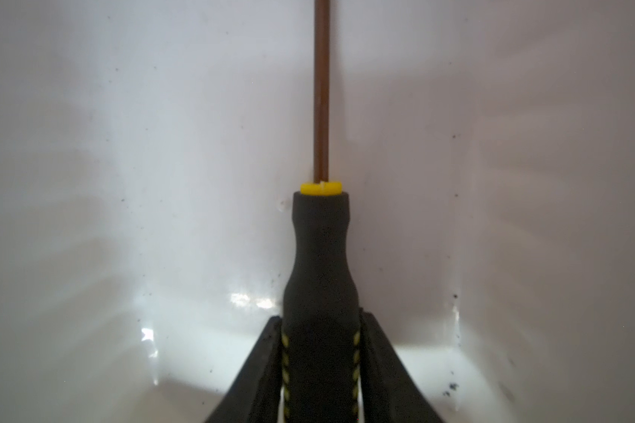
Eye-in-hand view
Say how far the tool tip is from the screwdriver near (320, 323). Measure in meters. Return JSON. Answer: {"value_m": 0.023}
